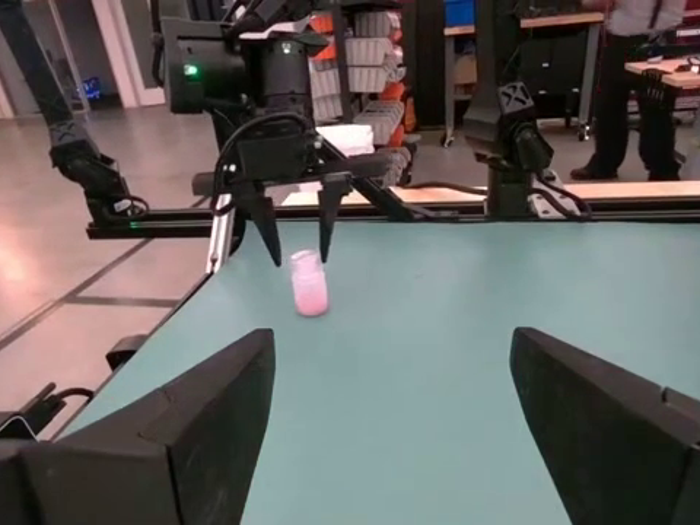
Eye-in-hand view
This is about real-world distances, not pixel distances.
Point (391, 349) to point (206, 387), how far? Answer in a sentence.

It's about 13.9 in.

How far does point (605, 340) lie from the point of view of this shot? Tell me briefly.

Around 15.7 in.

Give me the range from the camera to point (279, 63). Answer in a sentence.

It's 16.1 in away.

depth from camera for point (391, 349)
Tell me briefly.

Depth: 16.5 in.

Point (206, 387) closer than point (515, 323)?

yes

